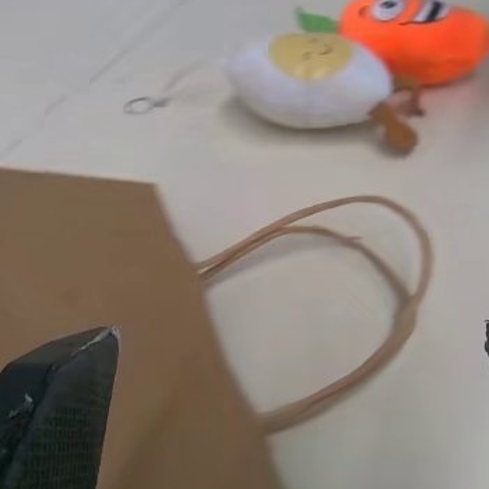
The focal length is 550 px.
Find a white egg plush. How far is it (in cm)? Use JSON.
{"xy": [301, 80], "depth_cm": 28.9}
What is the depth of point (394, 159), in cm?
28.8
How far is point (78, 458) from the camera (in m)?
0.079
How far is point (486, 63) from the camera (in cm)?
33.7
